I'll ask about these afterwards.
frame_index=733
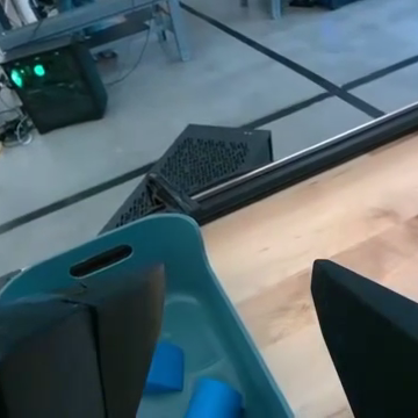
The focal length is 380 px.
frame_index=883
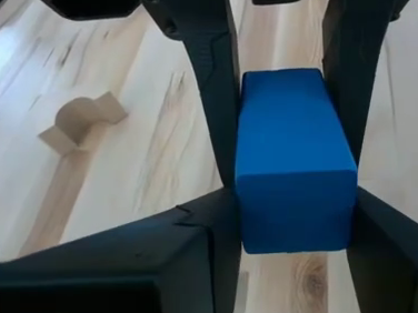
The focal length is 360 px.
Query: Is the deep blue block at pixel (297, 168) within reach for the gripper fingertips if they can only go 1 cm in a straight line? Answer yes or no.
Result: no
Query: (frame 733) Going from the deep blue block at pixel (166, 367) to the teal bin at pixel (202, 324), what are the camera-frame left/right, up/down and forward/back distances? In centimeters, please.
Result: right by 2.4 cm, then up by 1.6 cm, then forward by 4.3 cm
